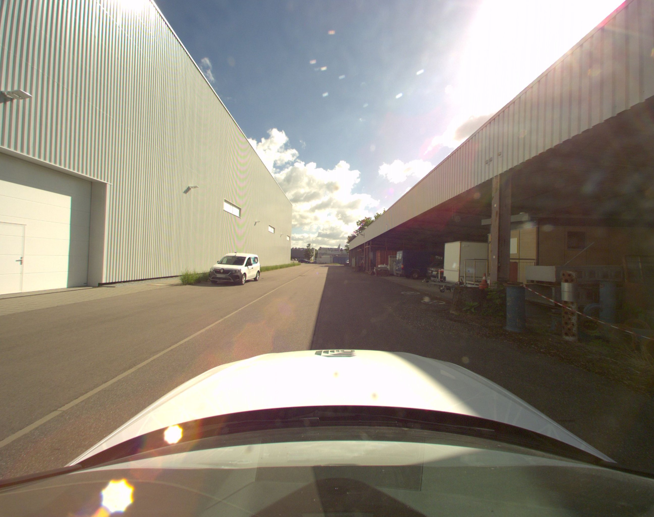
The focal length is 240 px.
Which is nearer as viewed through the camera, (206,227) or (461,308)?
(461,308)

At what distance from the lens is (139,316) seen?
639 centimetres

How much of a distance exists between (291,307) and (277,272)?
19.6m

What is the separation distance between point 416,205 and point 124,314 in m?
12.9

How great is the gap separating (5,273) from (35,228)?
65.8 inches

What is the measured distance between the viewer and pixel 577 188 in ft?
37.6

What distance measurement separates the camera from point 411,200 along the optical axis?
14034 millimetres

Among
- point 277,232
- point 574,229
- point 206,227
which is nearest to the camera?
point 574,229

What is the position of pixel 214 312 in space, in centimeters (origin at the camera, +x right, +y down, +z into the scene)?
(-342, 161, 716)

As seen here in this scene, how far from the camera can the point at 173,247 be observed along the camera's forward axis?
15.0 metres

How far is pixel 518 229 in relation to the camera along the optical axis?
28.6 feet

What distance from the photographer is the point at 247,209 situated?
2794 centimetres

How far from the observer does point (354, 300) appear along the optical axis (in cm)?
927

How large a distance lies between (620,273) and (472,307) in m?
3.05

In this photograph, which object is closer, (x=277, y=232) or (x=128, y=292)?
(x=128, y=292)

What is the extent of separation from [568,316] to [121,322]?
1010 centimetres

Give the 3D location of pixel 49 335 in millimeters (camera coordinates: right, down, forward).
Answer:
(-5414, 1490, 4702)

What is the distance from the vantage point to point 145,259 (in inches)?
505

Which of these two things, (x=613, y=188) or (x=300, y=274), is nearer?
(x=613, y=188)

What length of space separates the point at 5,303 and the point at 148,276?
6227 mm

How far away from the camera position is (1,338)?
14.4 ft

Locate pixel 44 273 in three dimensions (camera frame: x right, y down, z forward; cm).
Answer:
(-1037, 58, 883)

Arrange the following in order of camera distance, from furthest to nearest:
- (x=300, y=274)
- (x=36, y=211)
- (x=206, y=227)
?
(x=300, y=274), (x=206, y=227), (x=36, y=211)
